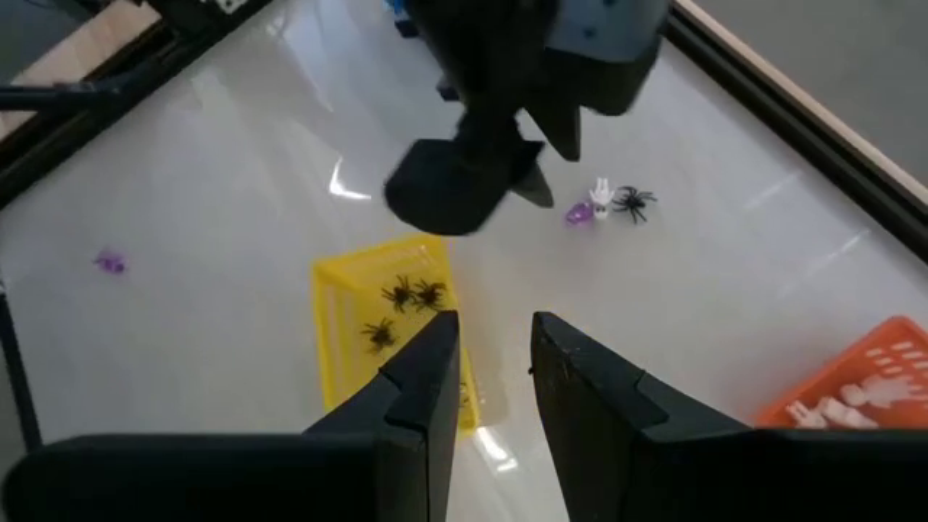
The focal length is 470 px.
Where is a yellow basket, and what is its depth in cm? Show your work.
Pixel: (353, 276)
Edge pixels: (317, 333), (457, 305)
Span in the image = √((457 - 317)² + (333 - 305)²) = 143 px
Actual span ≈ 11.6 cm
Distance = focal length × actual span / span in the image = 470 × 11.6 / 143 = 38.1 cm
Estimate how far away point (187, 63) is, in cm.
56.7
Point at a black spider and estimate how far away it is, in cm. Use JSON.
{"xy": [630, 203], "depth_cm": 38.7}
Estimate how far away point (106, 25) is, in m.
0.613
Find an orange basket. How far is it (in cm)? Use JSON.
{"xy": [888, 354], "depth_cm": 30.0}
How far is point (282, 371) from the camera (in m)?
0.426
